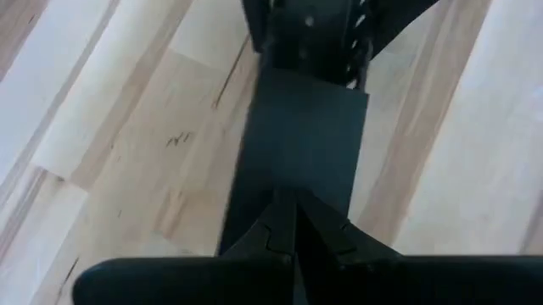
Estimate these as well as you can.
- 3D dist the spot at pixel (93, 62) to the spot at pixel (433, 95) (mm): 213
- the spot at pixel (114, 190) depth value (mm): 162
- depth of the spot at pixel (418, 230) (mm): 155
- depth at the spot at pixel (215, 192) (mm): 160
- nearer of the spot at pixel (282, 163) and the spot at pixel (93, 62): spot at pixel (282, 163)
